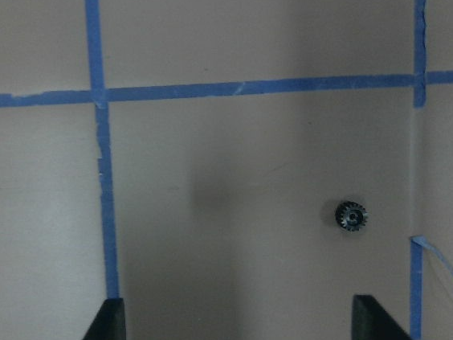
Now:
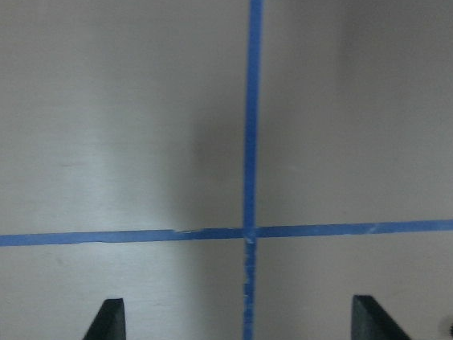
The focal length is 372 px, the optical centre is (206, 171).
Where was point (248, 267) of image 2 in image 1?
[101, 138]
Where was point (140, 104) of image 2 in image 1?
out of view
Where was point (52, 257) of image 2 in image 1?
out of view
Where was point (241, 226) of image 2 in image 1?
[88, 87]
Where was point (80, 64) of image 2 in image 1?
out of view
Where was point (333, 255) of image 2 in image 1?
[198, 121]
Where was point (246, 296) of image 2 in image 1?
[101, 176]
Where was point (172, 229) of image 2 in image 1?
[8, 93]
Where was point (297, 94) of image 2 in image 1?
out of view
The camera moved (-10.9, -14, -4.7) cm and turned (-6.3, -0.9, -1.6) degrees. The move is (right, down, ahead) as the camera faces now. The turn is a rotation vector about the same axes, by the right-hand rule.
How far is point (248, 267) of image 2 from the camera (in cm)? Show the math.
Same point in image 1: (101, 138)
Lens distortion: small
Corrected for the turn = (101, 138) rotated by (6.3, 0.9, 1.6) degrees = (107, 94)
Parallax in y = 94 - 267 = -173 px
Pixels from centre = 94 - 171 = -77 px
Depth = (focal length · move down - pixels from centre · move ahead) / parallax = (372 · (-14) - (-77) · (-4.7)) / (-173) = (-5208 - 361.9) / (-173) = -5569.9 / (-173) = 32.2 cm
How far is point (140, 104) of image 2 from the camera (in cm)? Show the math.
Same point in image 1: out of view, so can't triangulate
Depth by eye ≈ 29.0 cm
